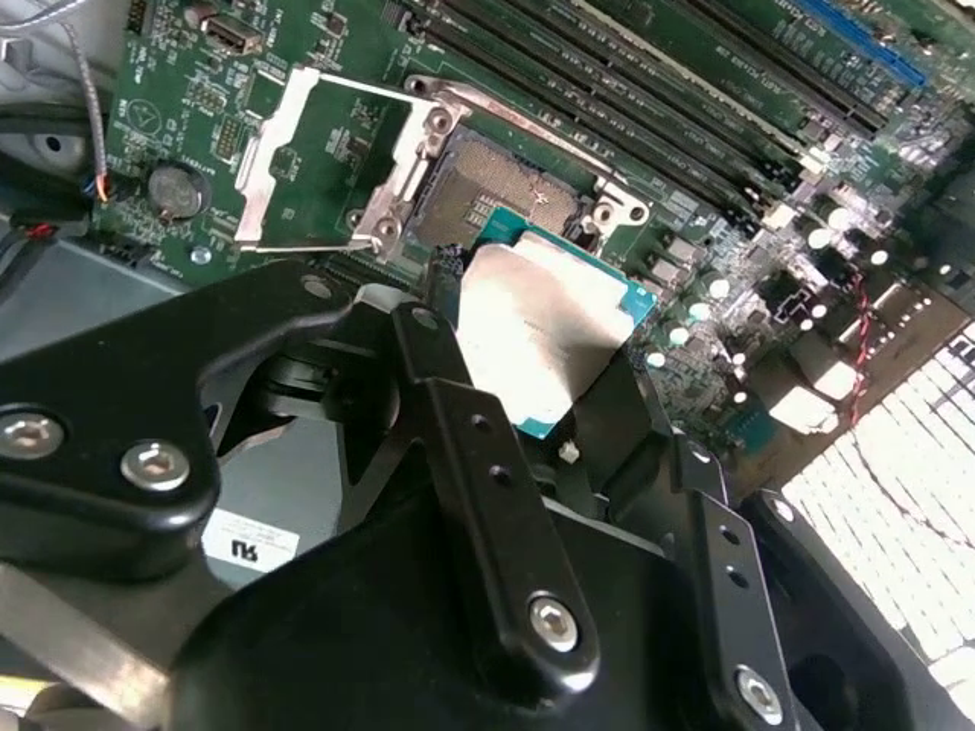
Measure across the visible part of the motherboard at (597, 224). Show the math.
Real span: about 32.2 cm
Edge pixels: (96, 224), (899, 224)
Span in pixels = 899 - 96 = 803 px
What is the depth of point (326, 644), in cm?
5.7
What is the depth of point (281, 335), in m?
0.091
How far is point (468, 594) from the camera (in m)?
0.066
